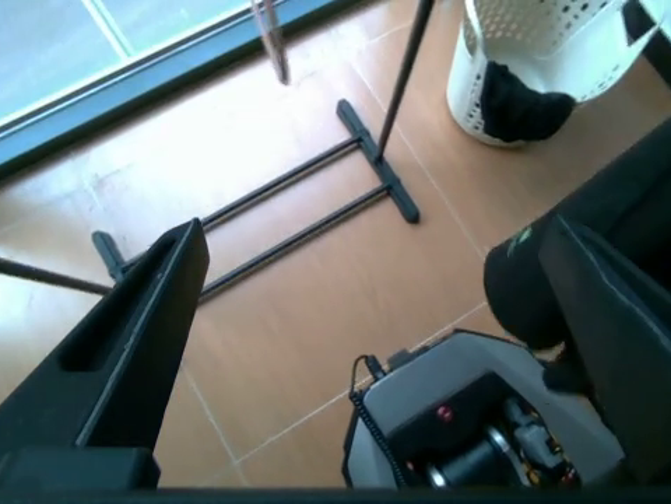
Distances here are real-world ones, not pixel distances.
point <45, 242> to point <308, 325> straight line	69.3 cm
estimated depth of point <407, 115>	125.2 cm
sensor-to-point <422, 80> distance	127.5 cm
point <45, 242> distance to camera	115.2 cm
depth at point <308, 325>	113.4 cm
